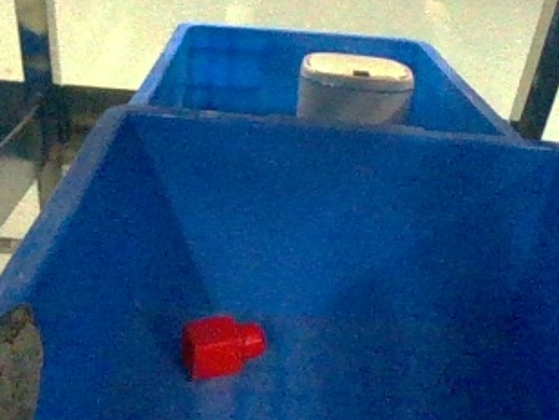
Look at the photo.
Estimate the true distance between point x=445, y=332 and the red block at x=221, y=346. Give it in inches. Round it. approximately 8 in
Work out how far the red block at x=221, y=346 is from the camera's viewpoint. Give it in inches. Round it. approximately 21 in
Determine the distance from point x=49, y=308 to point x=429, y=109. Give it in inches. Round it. approximately 23 in
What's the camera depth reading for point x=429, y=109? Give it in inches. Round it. approximately 33 in
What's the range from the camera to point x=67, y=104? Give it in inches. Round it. approximately 39 in
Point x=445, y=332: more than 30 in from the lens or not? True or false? false
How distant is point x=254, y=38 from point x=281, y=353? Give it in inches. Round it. approximately 20 in
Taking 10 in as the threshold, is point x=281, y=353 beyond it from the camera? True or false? true
